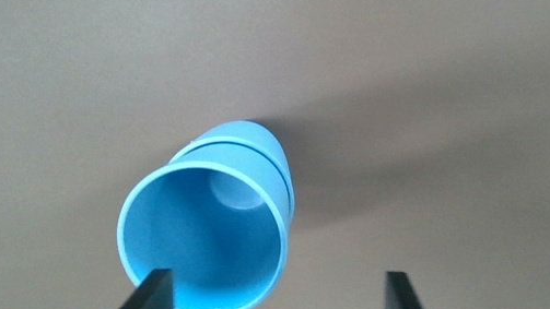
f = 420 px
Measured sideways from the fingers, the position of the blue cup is 6.7 cm to the left.
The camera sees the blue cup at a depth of 25.8 cm.
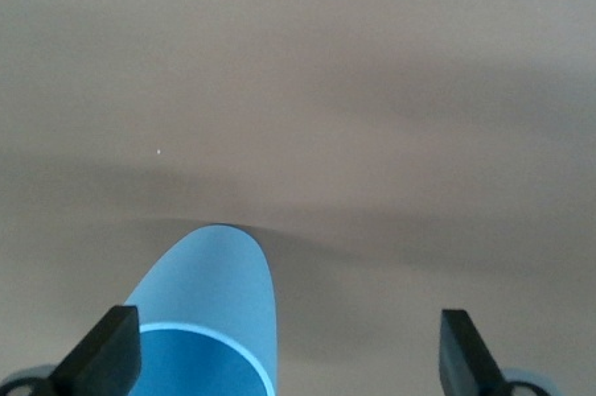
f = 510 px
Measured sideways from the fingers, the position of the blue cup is 4.9 cm to the left.
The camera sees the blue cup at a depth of 24.4 cm.
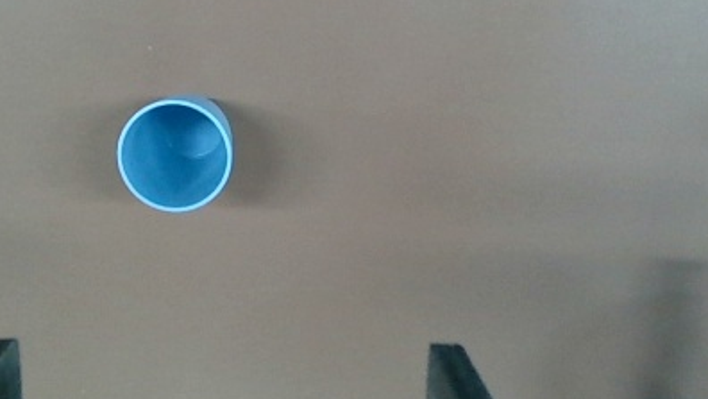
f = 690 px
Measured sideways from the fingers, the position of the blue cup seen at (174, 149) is 6.9 cm to the left.
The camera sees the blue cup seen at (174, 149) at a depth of 57.1 cm.
